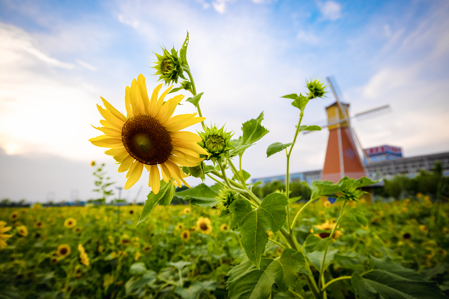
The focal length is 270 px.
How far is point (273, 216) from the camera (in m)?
0.34
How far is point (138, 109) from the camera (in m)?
0.35
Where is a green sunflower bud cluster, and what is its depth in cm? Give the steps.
Pixel: (216, 142)
Endpoints: (205, 128), (227, 157)
Size in the image = sqrt((227 - 205)**2 + (157 - 128)**2) = 36 px
True size ~ 4.4 cm
Distance = focal length * true size / size in the image = 270 * 4.4 / 36 = 33.0 cm
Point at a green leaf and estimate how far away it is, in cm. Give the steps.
Pixel: (258, 223)
Endpoints: (245, 251), (273, 193)
Size in the image = sqrt((273 - 245)**2 + (251 - 193)**2) = 64 px
True size ~ 8.3 cm
Distance = focal length * true size / size in the image = 270 * 8.3 / 64 = 35.0 cm
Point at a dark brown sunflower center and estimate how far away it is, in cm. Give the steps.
Pixel: (147, 140)
Endpoints: (127, 120), (167, 159)
Size in the image = sqrt((167 - 127)**2 + (159 - 120)**2) = 56 px
True size ~ 7.4 cm
Distance = focal length * true size / size in the image = 270 * 7.4 / 56 = 35.7 cm
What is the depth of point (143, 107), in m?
0.35
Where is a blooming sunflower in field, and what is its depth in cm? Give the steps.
Pixel: (149, 136)
Endpoints: (101, 98), (188, 186)
Size in the image = sqrt((188 - 101)**2 + (186 - 98)**2) = 124 px
True size ~ 16.3 cm
Distance = focal length * true size / size in the image = 270 * 16.3 / 124 = 35.5 cm
